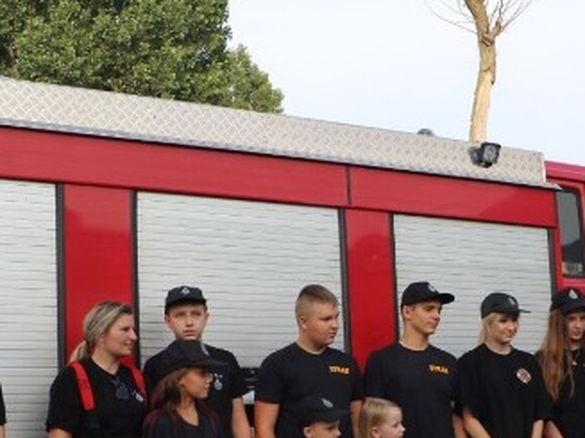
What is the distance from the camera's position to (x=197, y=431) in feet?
18.7

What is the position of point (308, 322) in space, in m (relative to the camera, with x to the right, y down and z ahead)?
(0.08, 0.50, 6.15)

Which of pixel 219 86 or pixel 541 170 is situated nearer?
pixel 541 170

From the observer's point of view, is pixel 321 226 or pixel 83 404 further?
pixel 321 226

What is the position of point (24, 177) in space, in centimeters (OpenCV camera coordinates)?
(-125, -19, 613)

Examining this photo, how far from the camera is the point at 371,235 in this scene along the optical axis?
712 cm

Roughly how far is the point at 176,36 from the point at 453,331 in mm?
14773

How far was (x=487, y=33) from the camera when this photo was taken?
1982 centimetres

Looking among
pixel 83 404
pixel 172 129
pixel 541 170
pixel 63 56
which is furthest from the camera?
pixel 63 56

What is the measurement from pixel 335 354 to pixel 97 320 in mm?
1228

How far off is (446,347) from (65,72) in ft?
46.2

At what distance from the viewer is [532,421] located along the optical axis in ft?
21.1

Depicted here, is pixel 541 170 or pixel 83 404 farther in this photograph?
pixel 541 170

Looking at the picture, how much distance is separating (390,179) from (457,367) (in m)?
1.28

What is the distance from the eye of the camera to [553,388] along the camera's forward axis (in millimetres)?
6576

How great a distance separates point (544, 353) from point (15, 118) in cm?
295

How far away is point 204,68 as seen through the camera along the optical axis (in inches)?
870

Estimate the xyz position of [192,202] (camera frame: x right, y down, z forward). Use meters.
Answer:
(-0.51, -0.08, 6.58)

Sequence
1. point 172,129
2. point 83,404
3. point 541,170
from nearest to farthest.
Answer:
point 83,404 → point 172,129 → point 541,170

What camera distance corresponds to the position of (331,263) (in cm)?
694

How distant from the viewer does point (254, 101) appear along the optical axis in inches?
1021

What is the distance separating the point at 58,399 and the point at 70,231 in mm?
957

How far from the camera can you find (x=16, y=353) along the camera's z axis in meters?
5.95
